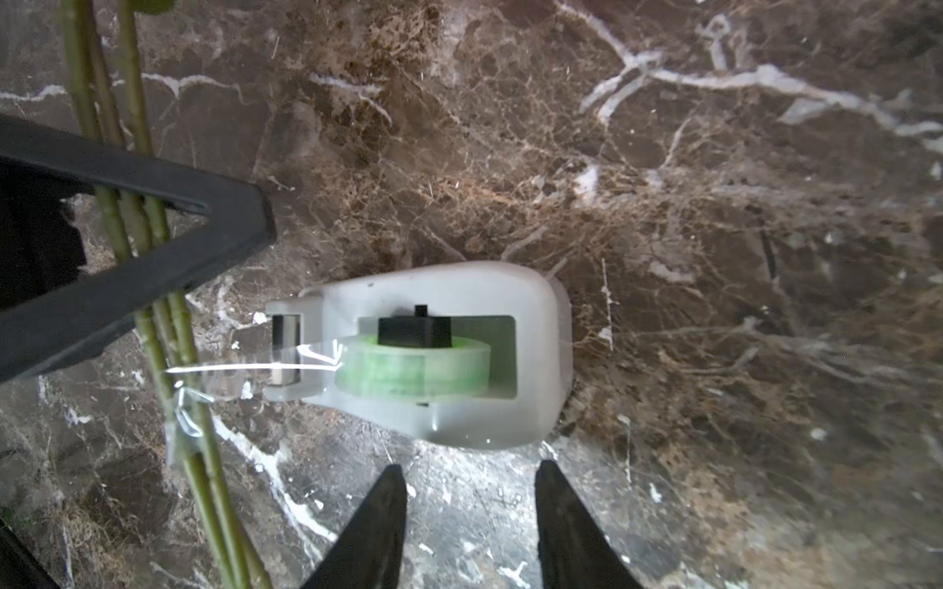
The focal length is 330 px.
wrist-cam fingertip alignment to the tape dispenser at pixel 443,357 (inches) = 0.3 to the left; 1.2 up
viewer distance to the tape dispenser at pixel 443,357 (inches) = 3.8
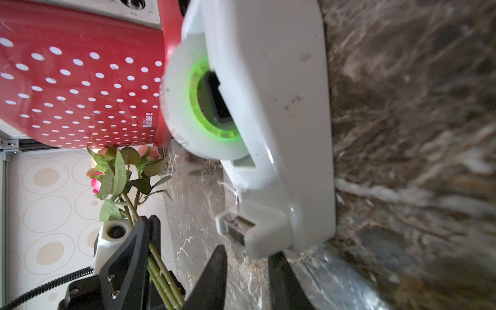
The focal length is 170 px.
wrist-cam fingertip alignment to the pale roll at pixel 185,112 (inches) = 1.0 to the left; 2.8 up
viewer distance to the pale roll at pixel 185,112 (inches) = 2.8
